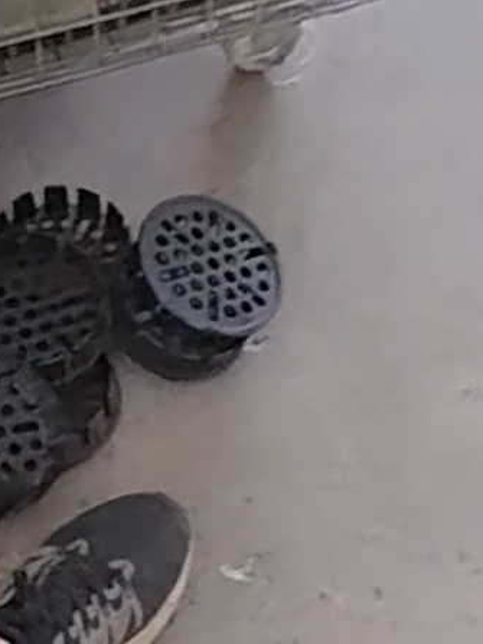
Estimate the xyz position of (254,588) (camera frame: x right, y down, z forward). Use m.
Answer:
(0.010, 0.209, 0.778)

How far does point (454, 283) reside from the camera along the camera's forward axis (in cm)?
93.9

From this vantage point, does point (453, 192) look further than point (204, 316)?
Yes

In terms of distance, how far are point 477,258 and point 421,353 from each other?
0.134 m

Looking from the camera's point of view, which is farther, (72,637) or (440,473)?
(440,473)

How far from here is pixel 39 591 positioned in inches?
26.08

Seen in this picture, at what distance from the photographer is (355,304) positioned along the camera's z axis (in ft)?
2.986

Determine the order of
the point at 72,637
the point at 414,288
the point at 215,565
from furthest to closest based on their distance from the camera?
1. the point at 414,288
2. the point at 215,565
3. the point at 72,637

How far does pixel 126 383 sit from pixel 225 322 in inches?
3.85

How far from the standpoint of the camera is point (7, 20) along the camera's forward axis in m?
0.739

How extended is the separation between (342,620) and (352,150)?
0.480 meters

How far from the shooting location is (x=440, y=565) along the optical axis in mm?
803

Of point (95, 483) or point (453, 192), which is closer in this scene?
point (95, 483)

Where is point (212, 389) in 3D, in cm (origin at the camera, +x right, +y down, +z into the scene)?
(-2.5, 5.8, 86.0)

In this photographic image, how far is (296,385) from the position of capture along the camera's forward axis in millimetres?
872

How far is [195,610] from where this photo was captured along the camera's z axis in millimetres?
762

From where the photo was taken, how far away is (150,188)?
3.298ft

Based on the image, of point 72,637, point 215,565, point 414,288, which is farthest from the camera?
point 414,288

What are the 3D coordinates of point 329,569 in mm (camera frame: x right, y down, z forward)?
(69, 196, 791)

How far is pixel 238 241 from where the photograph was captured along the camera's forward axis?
87.8cm

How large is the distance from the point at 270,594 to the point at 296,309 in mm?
256

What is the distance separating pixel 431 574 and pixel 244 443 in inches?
7.22

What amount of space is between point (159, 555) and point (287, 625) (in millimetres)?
113
